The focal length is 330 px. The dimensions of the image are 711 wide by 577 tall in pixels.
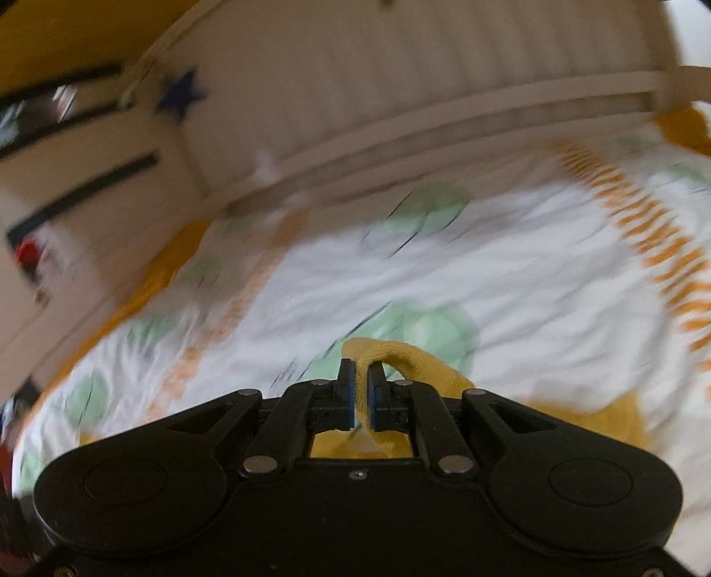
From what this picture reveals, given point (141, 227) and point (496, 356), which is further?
point (141, 227)

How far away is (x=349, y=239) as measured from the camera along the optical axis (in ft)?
2.628

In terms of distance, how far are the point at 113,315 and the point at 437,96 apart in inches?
46.37

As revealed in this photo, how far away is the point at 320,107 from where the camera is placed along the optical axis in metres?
0.986

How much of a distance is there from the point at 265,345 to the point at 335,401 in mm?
479

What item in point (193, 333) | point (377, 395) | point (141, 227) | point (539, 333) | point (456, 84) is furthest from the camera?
point (141, 227)

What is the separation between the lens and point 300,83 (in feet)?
3.116

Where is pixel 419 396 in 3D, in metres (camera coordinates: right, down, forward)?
(0.017, 0.030, 0.091)

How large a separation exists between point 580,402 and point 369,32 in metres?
1.083

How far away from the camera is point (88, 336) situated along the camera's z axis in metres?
0.747

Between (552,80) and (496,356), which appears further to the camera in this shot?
(552,80)

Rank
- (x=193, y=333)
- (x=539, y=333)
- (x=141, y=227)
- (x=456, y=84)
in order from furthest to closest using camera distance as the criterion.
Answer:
1. (x=141, y=227)
2. (x=456, y=84)
3. (x=193, y=333)
4. (x=539, y=333)

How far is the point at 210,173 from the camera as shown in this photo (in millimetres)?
1221

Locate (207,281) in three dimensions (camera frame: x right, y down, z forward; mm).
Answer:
(-419, -25, 847)

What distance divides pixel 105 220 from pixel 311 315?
2.903ft

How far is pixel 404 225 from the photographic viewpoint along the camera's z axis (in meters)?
0.744

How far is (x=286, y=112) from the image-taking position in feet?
3.344

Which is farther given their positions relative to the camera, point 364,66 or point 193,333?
point 364,66

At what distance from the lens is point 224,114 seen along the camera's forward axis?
1.065 metres

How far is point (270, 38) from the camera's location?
870 mm

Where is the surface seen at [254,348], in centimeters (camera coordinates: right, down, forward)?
(-18.3, 10.1, 55.2)

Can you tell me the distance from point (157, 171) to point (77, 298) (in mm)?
604

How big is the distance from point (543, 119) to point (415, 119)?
1.338 feet
